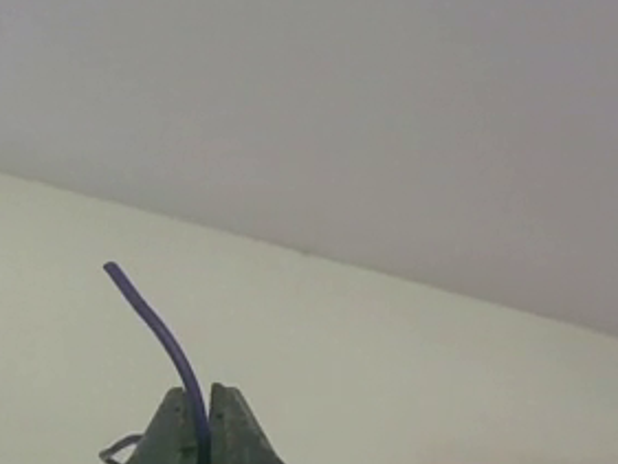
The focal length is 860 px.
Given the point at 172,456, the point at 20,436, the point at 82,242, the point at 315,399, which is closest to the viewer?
the point at 172,456

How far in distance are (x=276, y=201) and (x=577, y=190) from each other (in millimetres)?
262

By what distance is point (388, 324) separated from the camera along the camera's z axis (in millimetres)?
803

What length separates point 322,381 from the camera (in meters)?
0.743

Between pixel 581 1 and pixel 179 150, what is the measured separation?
1.177ft

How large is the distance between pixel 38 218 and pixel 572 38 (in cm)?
50.0

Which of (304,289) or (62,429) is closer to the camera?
(62,429)

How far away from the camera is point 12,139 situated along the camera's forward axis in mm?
830

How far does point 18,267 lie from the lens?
77.7cm

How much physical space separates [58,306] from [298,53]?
30.4 cm

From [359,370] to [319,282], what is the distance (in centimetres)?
10.4

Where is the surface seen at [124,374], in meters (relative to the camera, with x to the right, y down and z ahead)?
(-0.158, 0.122, 0.714)

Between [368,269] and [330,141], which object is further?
[368,269]

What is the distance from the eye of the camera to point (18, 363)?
2.306 feet

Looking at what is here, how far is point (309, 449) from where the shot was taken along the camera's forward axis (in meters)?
0.694

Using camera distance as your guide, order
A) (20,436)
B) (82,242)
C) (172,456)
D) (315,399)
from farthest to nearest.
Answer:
1. (82,242)
2. (315,399)
3. (20,436)
4. (172,456)

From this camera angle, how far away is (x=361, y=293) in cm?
82.5

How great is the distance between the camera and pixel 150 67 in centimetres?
73.9

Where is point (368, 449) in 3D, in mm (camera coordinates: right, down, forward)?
(48, 179, 703)

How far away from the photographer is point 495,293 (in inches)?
33.02

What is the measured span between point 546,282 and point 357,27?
0.306 m

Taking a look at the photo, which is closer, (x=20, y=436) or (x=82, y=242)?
(x=20, y=436)

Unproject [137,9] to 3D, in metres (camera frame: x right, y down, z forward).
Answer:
(-0.141, -0.180, 0.703)
